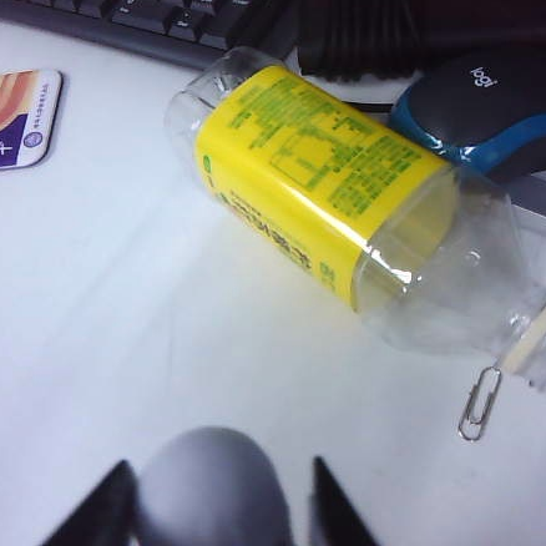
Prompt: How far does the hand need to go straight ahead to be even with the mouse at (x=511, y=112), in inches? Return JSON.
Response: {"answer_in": 5.8}

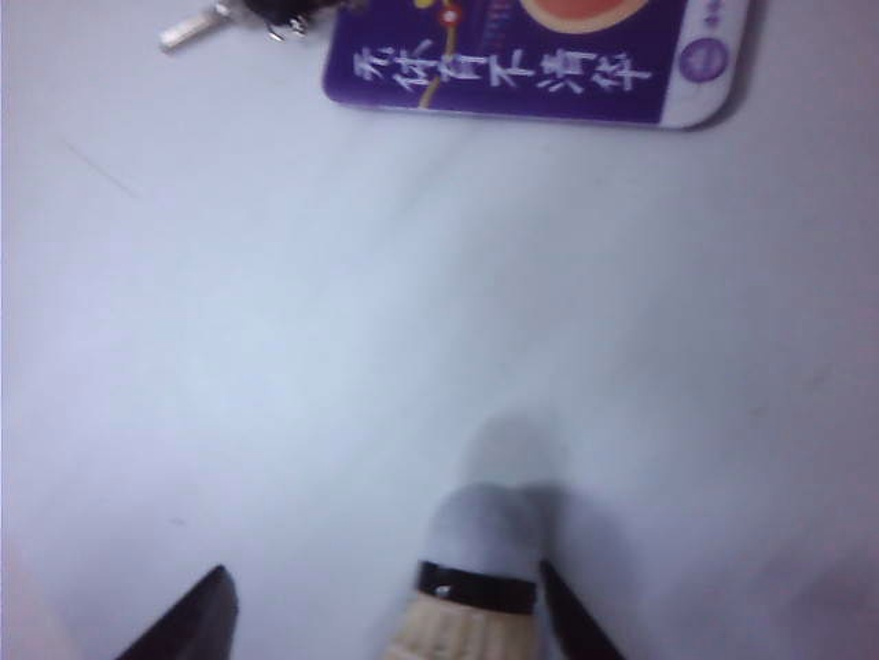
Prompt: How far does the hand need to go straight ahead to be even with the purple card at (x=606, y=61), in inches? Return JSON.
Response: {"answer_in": 4.0}

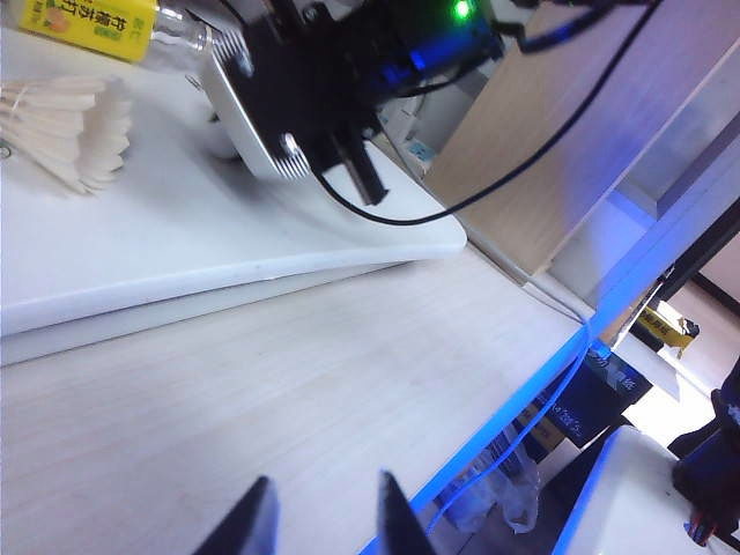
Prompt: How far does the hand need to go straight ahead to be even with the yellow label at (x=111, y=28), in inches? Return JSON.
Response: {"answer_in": 14.5}

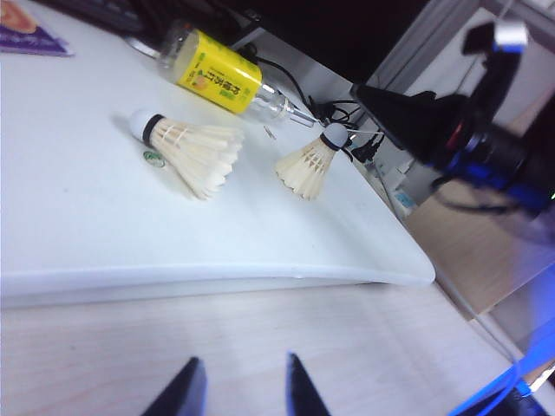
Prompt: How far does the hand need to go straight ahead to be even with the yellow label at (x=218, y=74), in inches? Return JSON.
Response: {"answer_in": 15.5}

